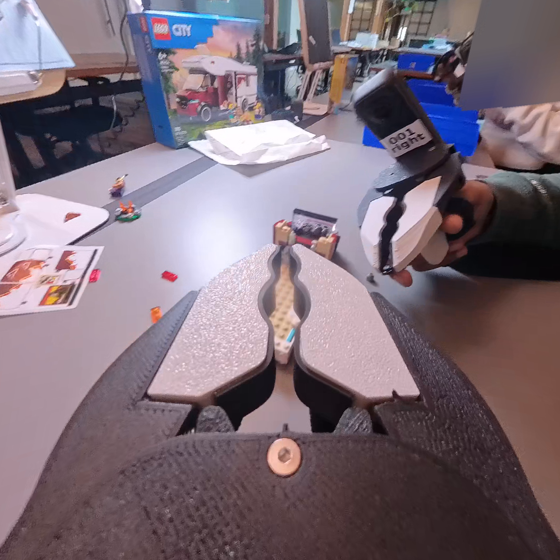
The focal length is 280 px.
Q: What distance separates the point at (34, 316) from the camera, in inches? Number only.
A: 10.1
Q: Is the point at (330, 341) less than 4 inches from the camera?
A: yes
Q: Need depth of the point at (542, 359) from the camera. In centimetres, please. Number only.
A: 24.4
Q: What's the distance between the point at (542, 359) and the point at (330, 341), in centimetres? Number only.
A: 27.9
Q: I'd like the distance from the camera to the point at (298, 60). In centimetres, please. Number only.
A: 340.7
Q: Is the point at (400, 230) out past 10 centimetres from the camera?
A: yes
